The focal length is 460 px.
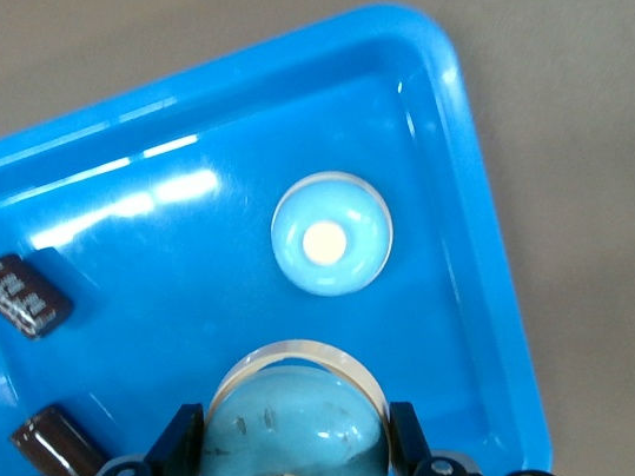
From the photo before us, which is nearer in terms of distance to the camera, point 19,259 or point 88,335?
point 19,259

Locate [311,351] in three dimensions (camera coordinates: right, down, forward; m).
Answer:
(-0.002, 0.037, 0.147)

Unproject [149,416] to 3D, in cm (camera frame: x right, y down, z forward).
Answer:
(-10.7, 11.3, 28.5)

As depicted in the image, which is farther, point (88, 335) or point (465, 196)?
point (88, 335)

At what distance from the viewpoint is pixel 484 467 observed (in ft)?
0.79

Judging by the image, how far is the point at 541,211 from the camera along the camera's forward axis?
0.774 ft

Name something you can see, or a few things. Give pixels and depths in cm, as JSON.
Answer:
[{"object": "blue bell", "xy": [299, 436], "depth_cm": 12.1}]

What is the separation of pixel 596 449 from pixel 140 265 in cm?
28.3

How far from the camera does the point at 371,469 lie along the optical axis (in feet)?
0.41

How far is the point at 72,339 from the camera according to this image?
284 mm

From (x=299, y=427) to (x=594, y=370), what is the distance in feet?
0.65

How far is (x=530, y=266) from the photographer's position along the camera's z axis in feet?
0.79

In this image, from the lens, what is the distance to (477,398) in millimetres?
250

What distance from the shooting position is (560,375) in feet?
0.81

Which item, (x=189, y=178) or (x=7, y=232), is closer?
(x=189, y=178)

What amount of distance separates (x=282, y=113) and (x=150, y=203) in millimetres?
92

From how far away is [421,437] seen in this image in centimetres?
12.7

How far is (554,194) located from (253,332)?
0.18 m
